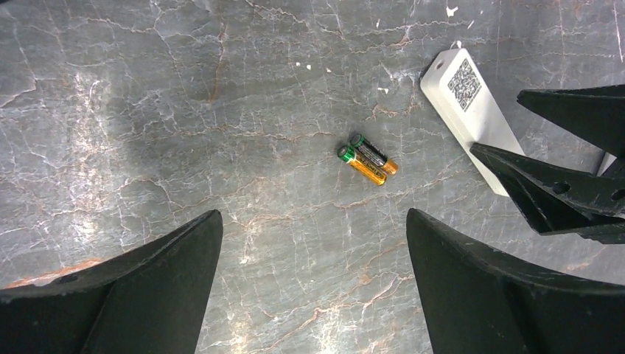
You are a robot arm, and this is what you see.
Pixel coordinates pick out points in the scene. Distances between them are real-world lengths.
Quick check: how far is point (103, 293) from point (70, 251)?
13.4 cm
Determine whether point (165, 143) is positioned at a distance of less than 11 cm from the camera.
No
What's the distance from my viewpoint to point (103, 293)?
6.6 cm
